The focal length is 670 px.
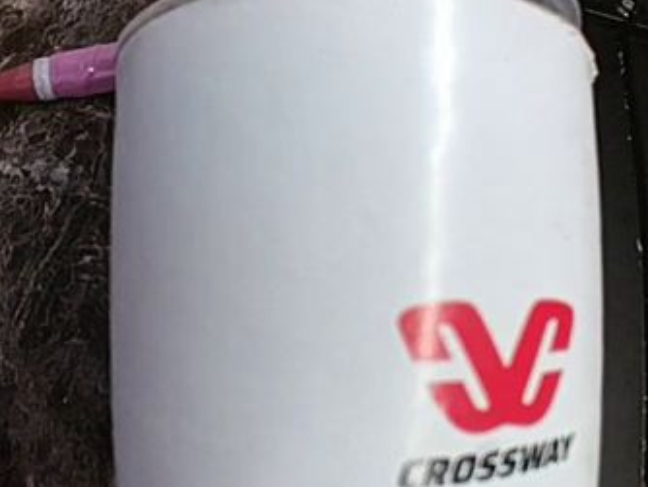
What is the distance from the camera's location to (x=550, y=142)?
6.1cm

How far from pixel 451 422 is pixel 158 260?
1.19 inches

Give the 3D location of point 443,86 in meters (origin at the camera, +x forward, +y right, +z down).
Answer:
(0.056, 0.010, -0.014)

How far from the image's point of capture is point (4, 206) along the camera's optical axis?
0.970 feet

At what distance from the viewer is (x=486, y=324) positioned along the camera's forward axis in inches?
2.18

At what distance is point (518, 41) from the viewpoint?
0.197 feet

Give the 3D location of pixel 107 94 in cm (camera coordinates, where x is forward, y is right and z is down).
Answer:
(33.1, -11.3, -7.8)

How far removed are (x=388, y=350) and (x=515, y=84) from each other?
2.7 cm

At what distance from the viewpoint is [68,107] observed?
1.072 ft

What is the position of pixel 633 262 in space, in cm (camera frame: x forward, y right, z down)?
(30.0, 15.0, 0.9)

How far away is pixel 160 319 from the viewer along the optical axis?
0.199 ft

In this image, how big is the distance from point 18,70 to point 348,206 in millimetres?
313

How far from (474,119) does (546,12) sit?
18mm

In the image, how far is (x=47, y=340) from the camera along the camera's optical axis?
0.265 meters

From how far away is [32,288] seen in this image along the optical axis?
0.905 feet

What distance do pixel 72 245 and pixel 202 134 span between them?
0.251 m

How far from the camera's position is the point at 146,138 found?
0.064 meters

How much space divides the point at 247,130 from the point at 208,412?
25 millimetres
